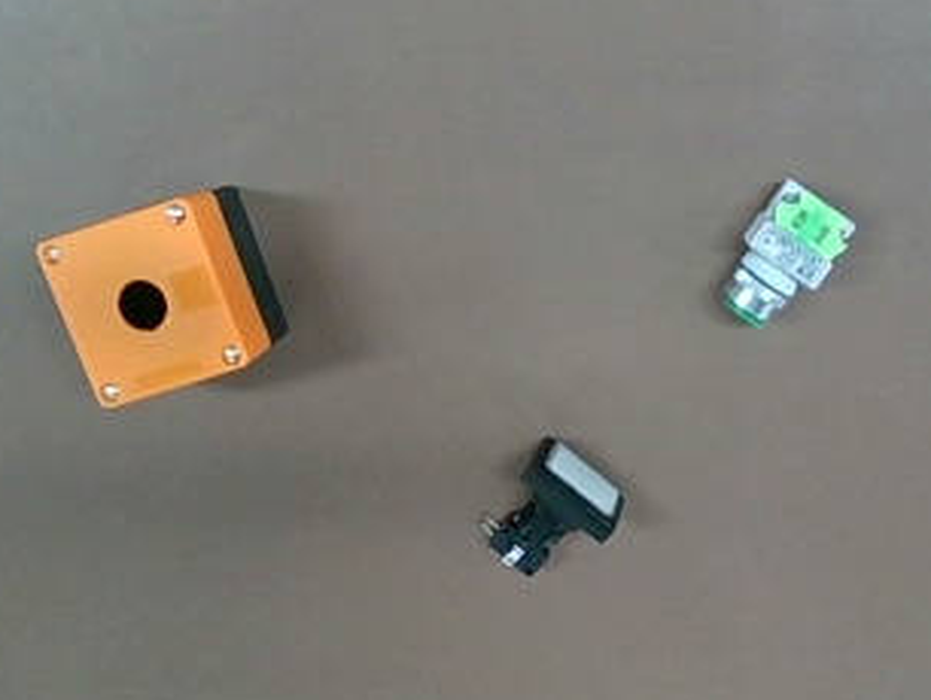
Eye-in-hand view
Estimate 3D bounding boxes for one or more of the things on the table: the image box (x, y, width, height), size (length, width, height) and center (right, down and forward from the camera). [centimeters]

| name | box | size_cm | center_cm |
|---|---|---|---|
| orange square box | [37, 186, 249, 222] | [7.9, 7.7, 6.4] | [-12.9, -2.8, 55.2] |
| black switch component | [481, 438, 143, 137] | [6.4, 4.8, 3.4] | [4.1, 7.9, 57.0] |

